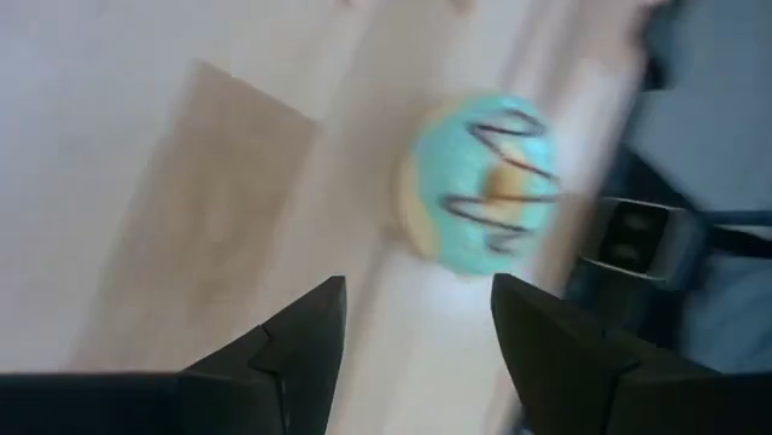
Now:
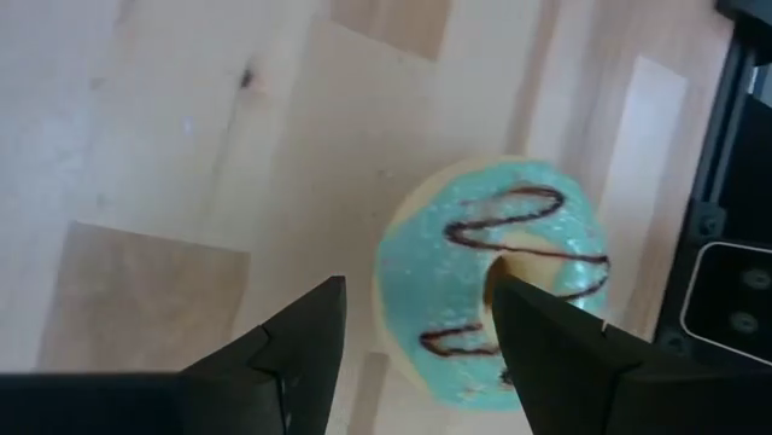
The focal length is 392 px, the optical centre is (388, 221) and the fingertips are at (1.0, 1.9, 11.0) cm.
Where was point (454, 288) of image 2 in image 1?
[468, 169]
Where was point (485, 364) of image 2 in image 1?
[480, 230]
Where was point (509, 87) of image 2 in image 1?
[505, 52]
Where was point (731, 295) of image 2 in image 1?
[619, 233]
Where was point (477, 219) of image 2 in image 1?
[490, 123]
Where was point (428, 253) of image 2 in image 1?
[458, 138]
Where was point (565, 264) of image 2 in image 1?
[532, 174]
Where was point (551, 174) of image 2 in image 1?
[533, 109]
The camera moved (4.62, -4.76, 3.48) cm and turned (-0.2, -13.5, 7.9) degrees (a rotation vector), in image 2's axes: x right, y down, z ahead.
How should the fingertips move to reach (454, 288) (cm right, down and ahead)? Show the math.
Match in image 1: (468, 169)
Lens distortion: small
Corrected for the turn = (468, 169) rotated by (0.2, 13.5, -7.9) degrees = (562, 145)
Parallax in y = 145 - 288 = -143 px
Pixels from centre = 145 - 221 = -76 px
Depth = (focal length * move down - pixels from centre * move ahead) / parallax = (392 * (-4.76) - (-76) * 3.48) / (-143) = (-1865.92 - (-264.48)) / (-143) = -1601.44 / (-143) = 11.2 cm
Right of the camera = (x - centre x) * depth / focal length = (454 - 388) * 11.2 / 392 = 1.9 cm
Down from the camera = (y - centre y) * depth / focal length = (288 - 221) * 11.2 / 392 = 1.9 cm
From the fingertips = (right, down, depth) - fingertips = (1.9, 1.9, 11.2) - (1.0, 1.9, 11.0) = (0.9, 0.0, 0.2) cm
If I closed now, would that point be between the fingertips? yes
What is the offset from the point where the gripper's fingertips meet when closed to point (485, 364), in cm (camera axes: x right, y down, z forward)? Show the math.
Match in image 1: (480, 230)
Lens distortion: small
Corrected for the turn = (480, 230) rotated by (0.2, 13.5, -7.9) degrees = (585, 209)
Parallax in y = 209 - 364 = -155 px
Pixels from centre = 209 - 221 = -12 px
Depth = (focal length * move down - pixels from centre * move ahead) / parallax = (392 * (-4.76) - (-12) * 3.48) / (-155) = (-1865.92 - (-41.76)) / (-155) = -1824.16 / (-155) = 11.8 cm
Right of the camera = (x - centre x) * depth / focal length = (485 - 388) * 11.8 / 392 = 2.9 cm
Down from the camera = (y - centre y) * depth / focal length = (364 - 221) * 11.8 / 392 = 4.3 cm
From the fingertips = (right, down, depth) - fingertips = (2.9, 4.3, 11.8) - (1.0, 1.9, 11.0) = (1.9, 2.4, 0.8) cm
If I closed now, would that point be between the fingertips? no
